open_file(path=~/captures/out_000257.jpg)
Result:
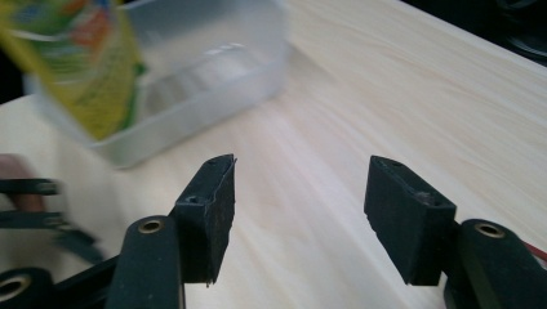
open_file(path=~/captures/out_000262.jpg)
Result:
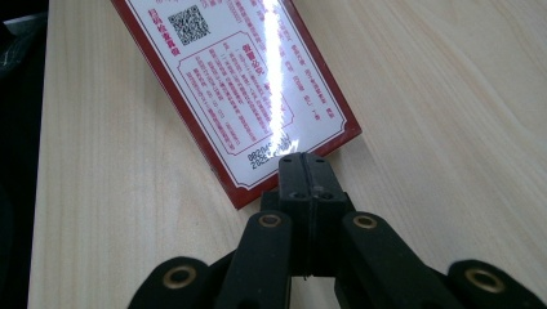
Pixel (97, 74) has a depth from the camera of 16 cm.
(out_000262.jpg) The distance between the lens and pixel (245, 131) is 12 cm.
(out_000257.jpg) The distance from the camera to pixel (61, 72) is 20 cm.
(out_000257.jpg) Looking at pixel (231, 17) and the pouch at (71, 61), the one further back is pixel (231, 17).
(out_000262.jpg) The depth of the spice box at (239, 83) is 12 cm.
